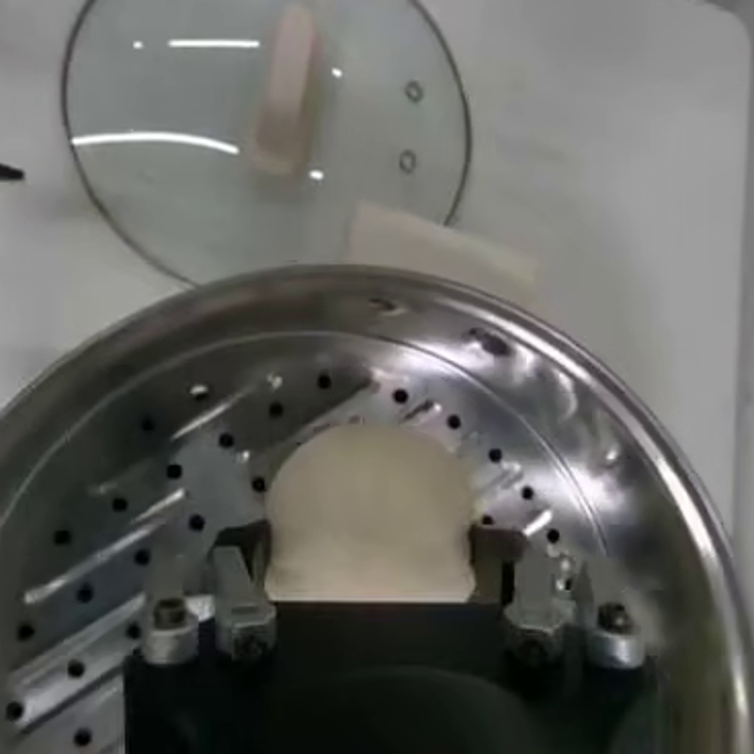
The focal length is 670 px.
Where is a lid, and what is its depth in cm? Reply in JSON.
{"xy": [169, 64], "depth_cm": 45.2}
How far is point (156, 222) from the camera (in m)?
0.432
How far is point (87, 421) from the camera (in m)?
0.264
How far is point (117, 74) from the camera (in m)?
0.443
